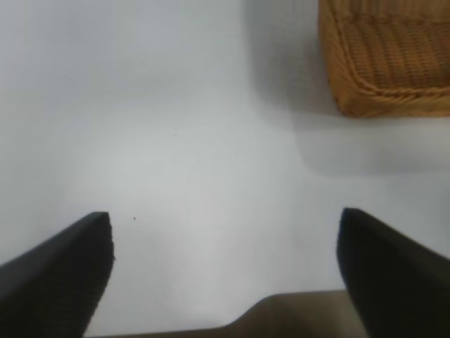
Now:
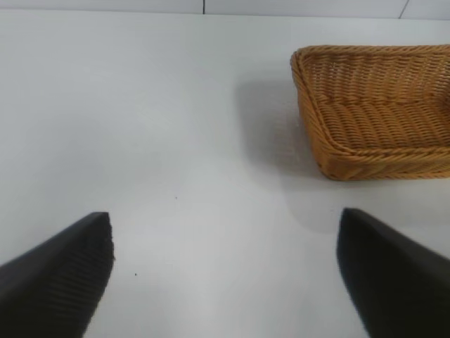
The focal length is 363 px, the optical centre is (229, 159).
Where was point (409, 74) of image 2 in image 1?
out of view
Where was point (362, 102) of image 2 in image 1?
[392, 21]
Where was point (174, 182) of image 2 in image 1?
[173, 115]
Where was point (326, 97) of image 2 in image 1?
[351, 14]
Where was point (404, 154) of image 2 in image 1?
[438, 95]
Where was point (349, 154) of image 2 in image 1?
[375, 94]
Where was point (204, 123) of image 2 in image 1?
[208, 43]
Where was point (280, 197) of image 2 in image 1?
[289, 135]
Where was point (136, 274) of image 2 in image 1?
[134, 218]
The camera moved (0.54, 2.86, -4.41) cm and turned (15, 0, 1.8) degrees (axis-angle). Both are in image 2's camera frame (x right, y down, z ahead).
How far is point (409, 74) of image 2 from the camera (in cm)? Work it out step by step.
Same point in image 1: out of view, so can't triangulate
Estimated depth ~ 50.8 cm
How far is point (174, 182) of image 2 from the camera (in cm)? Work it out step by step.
Same point in image 1: (173, 115)
Lens distortion: small
Without the rotation = (173, 115) rotated by (-15, 0, -1.8) degrees = (173, 212)
Shift in y = 212 - 182 = 30 px
Pixels from centre = 212 - 159 = 53 px
Depth = (focal length * move down - pixels from centre * move ahead) / shift = (363 * 2.86 - 53 * (-4.41)) / 30 = (1038.18 - (-233.73)) / 30 = 1271.91 / 30 = 42.4 cm
